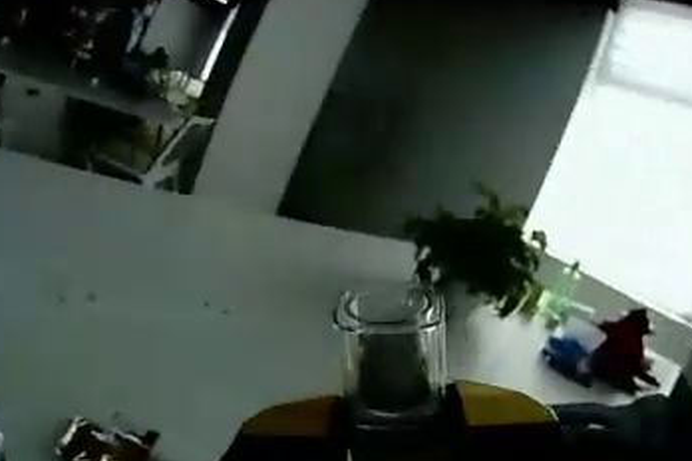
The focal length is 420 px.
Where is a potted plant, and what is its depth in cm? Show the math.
Location: (480, 255)
Endpoints: (461, 217), (510, 313)
Apparent size = √((510 − 461)² + (313 − 217)²) = 108 px
True size ≈ 28.3 cm
Depth = focal length × true size ÷ apparent size = 420 × 28.3 ÷ 108 = 110.1 cm
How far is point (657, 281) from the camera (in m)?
2.00
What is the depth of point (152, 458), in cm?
27.1
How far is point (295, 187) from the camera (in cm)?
400.4
